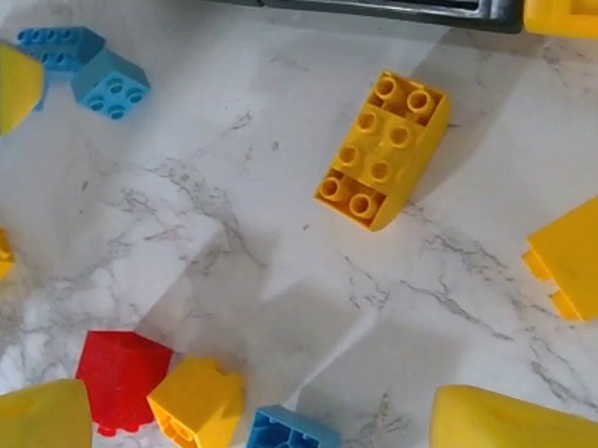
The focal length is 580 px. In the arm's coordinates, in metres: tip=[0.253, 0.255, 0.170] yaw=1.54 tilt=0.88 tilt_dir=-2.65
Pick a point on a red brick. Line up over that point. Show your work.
Red brick: pixel (125, 379)
Spot straight below the gripper: (475, 389)
Gap right in the image ≈ -0.152 m
Gap up in the image ≈ 0.002 m
Image right, in the arm's axes = (cos(yaw), sin(yaw)) = (cos(1.54), sin(1.54)) = (0.031, 1.000)
Image up, in the arm's axes = (-sin(yaw), cos(yaw)) = (-1.000, 0.031)
Move = gap right * image right + gap up * image up = -0.152 * (0.031, 1.000) + 0.002 * (-1.000, 0.031) = (-0.007, -0.152) m
Target = tip + move = (0.253, 0.255) + (-0.007, -0.152) = (0.246, 0.103) m
Length of the move = sqrt((-0.007)^2 + (-0.152)^2) = 0.152 m
Lined up before the move (within 0.02 m)? 0.152 >= 0.02, so no
